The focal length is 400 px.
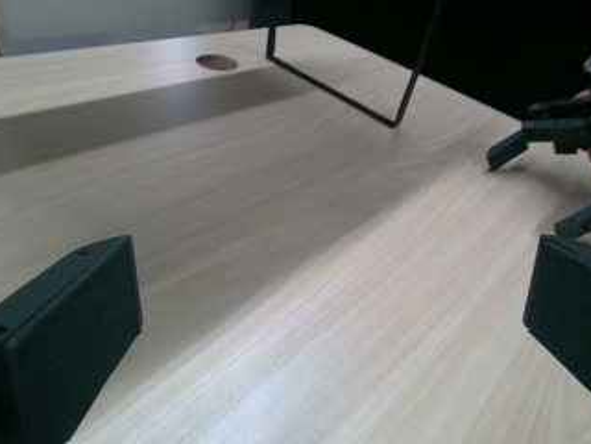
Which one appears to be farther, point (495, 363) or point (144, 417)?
point (495, 363)

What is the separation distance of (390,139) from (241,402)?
11.00 inches

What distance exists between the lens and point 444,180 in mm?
335

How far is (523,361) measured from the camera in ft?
0.686

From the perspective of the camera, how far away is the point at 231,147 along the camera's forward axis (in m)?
0.310

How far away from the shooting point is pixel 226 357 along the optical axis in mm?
179

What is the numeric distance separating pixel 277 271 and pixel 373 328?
0.196 ft

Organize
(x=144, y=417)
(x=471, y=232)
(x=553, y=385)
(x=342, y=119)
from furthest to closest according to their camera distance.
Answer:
(x=342, y=119)
(x=471, y=232)
(x=553, y=385)
(x=144, y=417)

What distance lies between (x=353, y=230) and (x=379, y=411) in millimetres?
118

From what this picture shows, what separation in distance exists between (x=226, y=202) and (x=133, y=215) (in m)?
0.057

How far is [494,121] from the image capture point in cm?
46.1

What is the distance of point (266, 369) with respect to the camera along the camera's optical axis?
7.03 inches

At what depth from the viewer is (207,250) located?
22.5cm

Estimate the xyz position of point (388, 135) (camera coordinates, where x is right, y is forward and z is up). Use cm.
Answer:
(8.8, 37.8, 8.1)

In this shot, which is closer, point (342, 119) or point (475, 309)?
point (475, 309)

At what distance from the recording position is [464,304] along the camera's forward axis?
9.14 inches

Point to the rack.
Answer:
[344,87]

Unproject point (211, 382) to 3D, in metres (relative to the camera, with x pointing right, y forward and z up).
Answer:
(-0.036, 0.170, -0.068)
